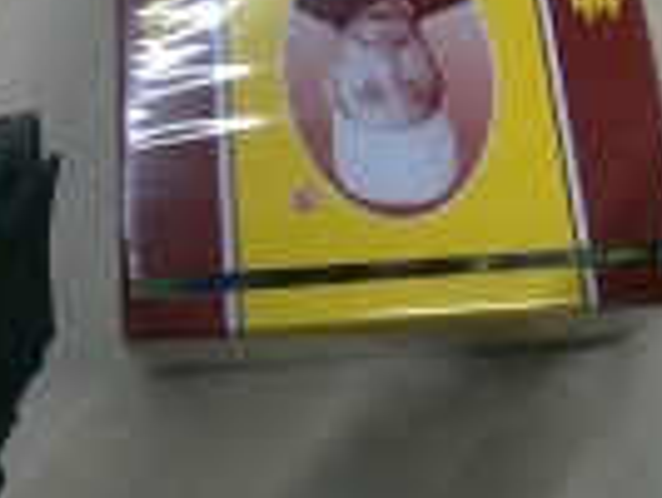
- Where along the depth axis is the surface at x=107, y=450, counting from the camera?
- Approximately 129mm
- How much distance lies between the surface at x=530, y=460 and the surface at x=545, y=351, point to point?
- Approximately 13mm
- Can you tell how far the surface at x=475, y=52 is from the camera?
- Approximately 118mm
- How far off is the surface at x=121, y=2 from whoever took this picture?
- Approximately 118mm
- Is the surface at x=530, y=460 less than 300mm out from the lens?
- Yes
